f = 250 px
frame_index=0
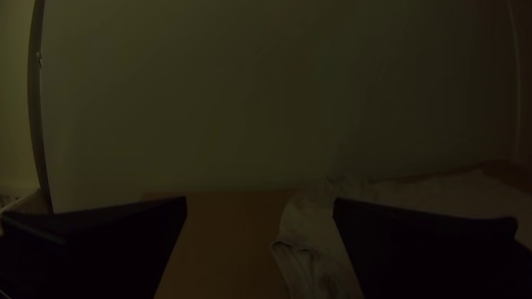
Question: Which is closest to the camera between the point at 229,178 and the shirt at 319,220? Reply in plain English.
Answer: Comparing the point at 229,178 with the shirt at 319,220, the nearer to the camera is the shirt at 319,220.

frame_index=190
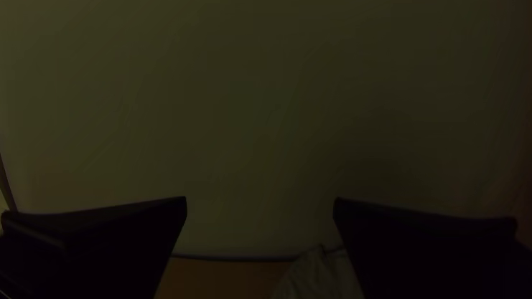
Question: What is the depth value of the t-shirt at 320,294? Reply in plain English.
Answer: The t-shirt at 320,294 sits 41 centimetres from the camera.

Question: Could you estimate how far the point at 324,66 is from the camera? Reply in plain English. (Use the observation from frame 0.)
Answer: The depth at the point at 324,66 is 54 centimetres.

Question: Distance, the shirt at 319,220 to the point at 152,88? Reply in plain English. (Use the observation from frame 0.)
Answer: Between the shirt at 319,220 and the point at 152,88, the distance is 44 centimetres.

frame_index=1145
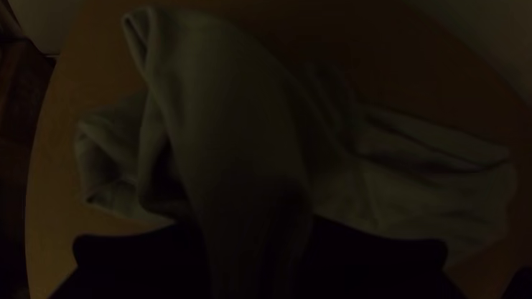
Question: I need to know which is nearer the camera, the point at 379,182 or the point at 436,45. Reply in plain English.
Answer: Measured from the camera, the closer of the point at 379,182 and the point at 436,45 is the point at 379,182.

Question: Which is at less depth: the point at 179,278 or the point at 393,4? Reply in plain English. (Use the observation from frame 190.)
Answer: Measured from the camera, the closer of the point at 179,278 and the point at 393,4 is the point at 393,4.

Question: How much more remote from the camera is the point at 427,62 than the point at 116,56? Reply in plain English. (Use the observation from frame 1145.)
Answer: How much farther the point at 427,62 is than the point at 116,56 from the camera: 11 centimetres.

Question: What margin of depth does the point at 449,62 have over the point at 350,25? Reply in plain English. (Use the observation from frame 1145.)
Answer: How much farther the point at 449,62 is than the point at 350,25 from the camera: 6 centimetres.

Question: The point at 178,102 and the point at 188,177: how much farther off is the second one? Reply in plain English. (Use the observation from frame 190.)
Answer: The camera's distance to the point at 188,177 is greater than its distance to the point at 178,102 by 6 centimetres.

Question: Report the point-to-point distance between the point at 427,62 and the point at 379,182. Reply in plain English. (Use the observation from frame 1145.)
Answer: Measured in 3D, the distance from the point at 427,62 to the point at 379,182 is 23 centimetres.

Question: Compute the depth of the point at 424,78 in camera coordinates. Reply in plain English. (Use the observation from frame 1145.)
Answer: The estimated depth of the point at 424,78 from the camera is 27 centimetres.

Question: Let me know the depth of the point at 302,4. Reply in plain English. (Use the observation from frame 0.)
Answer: The point at 302,4 has a depth from the camera of 50 centimetres.

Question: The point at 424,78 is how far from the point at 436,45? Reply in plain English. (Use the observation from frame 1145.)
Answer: The point at 436,45 and the point at 424,78 sit about 10 centimetres from each other.

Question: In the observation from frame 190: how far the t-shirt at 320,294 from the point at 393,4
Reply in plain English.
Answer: The t-shirt at 320,294 and the point at 393,4 are 53 centimetres apart.

